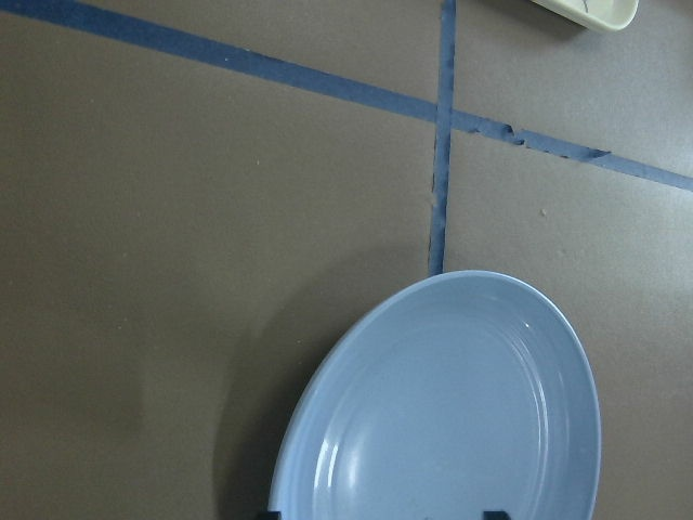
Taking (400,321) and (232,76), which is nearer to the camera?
(232,76)

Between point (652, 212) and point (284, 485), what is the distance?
1.033ft

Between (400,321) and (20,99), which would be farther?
(400,321)

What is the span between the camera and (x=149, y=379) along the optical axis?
18.7 cm

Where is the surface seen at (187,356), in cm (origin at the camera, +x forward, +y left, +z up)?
(19.4, 6.1, -3.6)

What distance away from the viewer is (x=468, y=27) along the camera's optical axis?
0.265 meters

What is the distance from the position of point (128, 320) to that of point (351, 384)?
0.096 metres

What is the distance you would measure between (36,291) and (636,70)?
1.239ft

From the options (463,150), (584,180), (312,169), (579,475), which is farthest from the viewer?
(584,180)

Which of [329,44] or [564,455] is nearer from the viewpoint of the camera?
[329,44]

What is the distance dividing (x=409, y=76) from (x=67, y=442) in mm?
212

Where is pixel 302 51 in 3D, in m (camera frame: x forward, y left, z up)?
(0.217, 0.019, 0.091)

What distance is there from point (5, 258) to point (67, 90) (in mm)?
60

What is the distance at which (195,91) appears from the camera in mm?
194

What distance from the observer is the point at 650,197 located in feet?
1.164

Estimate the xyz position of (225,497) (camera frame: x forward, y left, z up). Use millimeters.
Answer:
(202, 49, -94)

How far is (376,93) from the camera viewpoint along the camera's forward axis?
237 mm

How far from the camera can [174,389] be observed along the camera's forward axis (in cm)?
19.2

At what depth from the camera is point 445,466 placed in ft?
0.840

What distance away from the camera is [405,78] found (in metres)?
0.245

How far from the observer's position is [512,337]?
0.276 m

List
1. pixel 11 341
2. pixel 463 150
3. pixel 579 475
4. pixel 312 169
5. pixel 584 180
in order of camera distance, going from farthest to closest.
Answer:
pixel 584 180 → pixel 579 475 → pixel 463 150 → pixel 312 169 → pixel 11 341
